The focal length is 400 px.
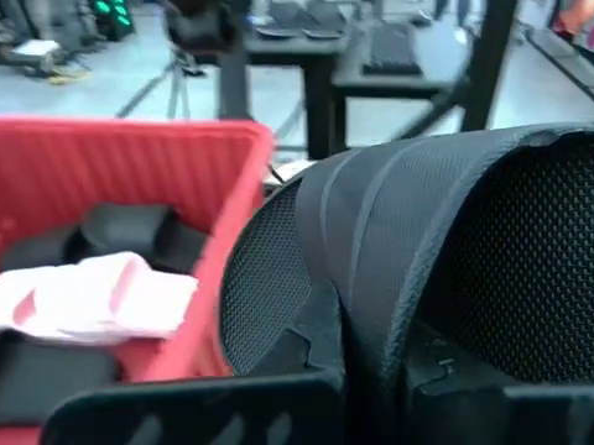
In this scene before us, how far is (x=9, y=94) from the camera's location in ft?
11.220

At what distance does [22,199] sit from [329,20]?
33.52 inches

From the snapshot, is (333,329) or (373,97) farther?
(373,97)

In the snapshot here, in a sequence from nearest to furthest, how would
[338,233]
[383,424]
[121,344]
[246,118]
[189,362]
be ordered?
[383,424], [338,233], [189,362], [121,344], [246,118]

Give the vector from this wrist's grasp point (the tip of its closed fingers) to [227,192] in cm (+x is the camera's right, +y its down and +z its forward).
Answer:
(-11.7, -6.5, 48.5)

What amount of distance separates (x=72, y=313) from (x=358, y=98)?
819mm

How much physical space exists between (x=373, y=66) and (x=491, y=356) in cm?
102.4

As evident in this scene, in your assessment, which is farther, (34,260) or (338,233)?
(34,260)

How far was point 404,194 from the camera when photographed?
87mm

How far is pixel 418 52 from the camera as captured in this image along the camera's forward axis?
1126 millimetres

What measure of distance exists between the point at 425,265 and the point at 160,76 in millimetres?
3989

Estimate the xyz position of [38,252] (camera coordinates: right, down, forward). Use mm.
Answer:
(-369, 44, 586)

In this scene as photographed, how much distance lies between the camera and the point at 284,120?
112.10 inches

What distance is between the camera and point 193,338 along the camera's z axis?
0.959 ft

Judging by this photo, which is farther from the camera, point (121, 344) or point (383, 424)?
point (121, 344)

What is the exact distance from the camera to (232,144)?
552 mm

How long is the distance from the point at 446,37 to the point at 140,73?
3.196 metres

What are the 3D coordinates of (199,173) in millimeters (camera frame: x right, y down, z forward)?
(-140, -71, 589)

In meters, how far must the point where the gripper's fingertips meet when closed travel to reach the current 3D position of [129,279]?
0.461

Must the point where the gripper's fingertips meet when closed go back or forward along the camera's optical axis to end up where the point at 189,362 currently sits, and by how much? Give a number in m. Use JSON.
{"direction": "forward", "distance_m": 0.170}

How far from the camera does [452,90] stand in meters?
0.548

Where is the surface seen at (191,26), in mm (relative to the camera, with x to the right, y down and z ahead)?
(-104, -193, 398)

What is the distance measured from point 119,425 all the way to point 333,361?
35 millimetres

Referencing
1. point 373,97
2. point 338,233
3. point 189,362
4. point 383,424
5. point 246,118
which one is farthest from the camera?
point 373,97

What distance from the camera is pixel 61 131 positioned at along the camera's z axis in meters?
0.588

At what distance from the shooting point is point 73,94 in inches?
133.13

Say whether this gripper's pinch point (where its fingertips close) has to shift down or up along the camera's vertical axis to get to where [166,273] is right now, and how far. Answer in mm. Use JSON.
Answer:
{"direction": "down", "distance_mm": 51}
